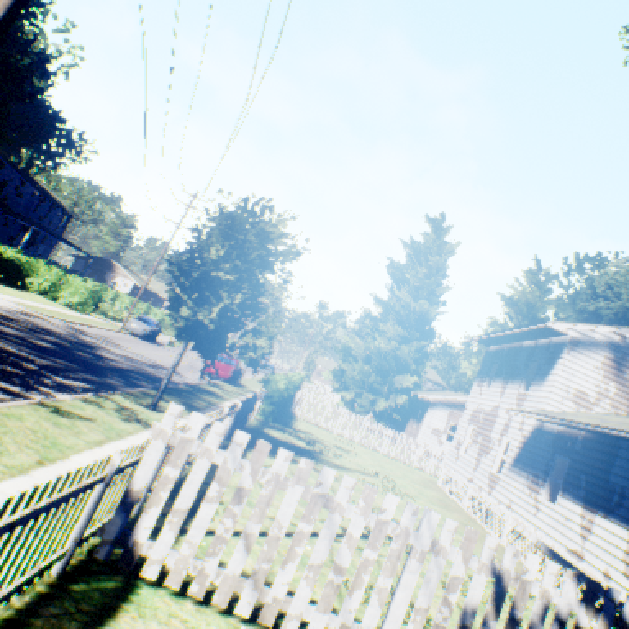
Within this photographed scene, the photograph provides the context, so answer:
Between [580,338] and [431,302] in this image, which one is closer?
[580,338]

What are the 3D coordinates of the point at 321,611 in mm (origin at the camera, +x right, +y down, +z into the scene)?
(167, 3516, 6721)

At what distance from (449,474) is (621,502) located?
15115mm

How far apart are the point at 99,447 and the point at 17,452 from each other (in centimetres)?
202

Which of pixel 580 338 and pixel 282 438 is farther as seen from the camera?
pixel 282 438

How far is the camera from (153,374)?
25.8 meters

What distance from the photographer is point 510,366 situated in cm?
2453

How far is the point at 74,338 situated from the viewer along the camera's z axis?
2678cm

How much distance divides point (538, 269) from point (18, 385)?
1840 inches

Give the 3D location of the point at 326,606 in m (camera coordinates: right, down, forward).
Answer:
(0.23, 3.47, 6.73)

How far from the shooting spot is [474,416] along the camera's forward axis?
26902mm

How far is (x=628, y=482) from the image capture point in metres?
12.9

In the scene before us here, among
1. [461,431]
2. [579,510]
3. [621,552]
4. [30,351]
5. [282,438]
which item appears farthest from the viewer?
[461,431]

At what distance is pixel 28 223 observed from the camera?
57883 mm

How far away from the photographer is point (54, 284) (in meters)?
44.1

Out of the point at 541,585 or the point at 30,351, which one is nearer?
the point at 541,585

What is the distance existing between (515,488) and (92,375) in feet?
50.2

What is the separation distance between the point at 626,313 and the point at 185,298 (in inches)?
1220

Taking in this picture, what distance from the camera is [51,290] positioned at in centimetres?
4378

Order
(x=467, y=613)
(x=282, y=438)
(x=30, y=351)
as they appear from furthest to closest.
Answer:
(x=282, y=438), (x=30, y=351), (x=467, y=613)

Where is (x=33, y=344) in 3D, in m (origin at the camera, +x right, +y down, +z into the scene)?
(-9.49, 0.91, 20.28)

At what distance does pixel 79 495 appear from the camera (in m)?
5.95

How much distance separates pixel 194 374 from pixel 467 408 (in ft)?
53.7
